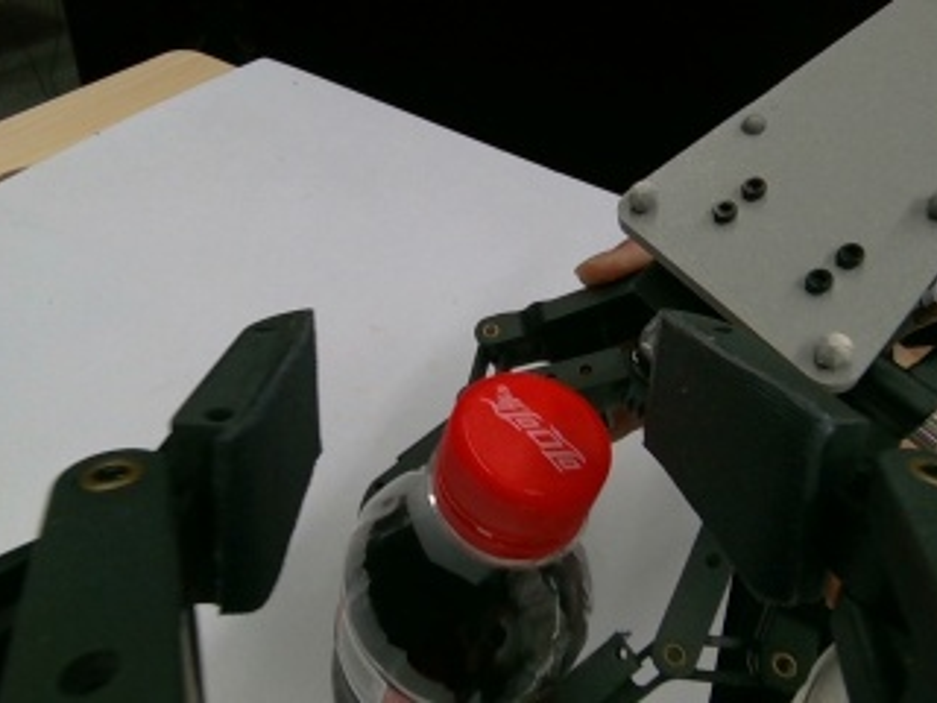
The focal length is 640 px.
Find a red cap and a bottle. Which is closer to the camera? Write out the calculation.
Red cap: pixel (522, 461), depth ≈ 11.4 cm
Bottle: pixel (461, 628), depth ≈ 13.5 cm
Comparison: 11.4 < 13.5
Answer: red cap
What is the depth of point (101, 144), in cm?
44.8
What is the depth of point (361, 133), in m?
0.515
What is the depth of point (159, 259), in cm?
38.4
